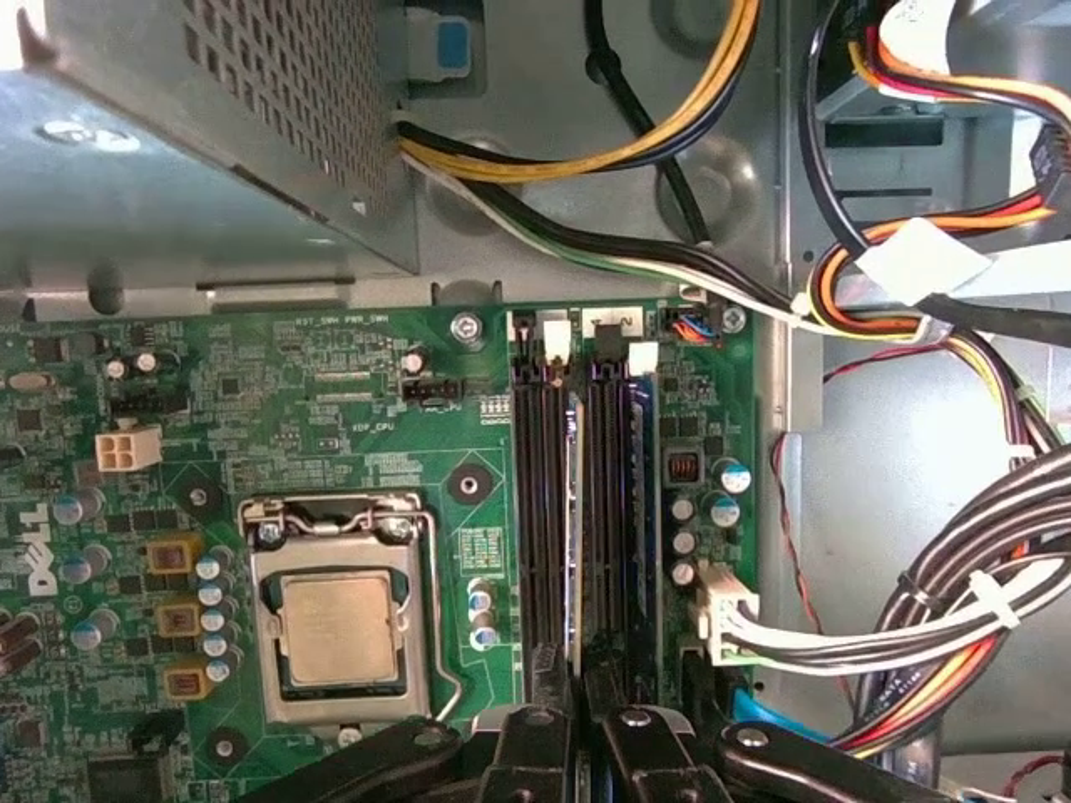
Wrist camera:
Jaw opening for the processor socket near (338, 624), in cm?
3.1 cm

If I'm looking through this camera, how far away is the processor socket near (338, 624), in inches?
7.2 in

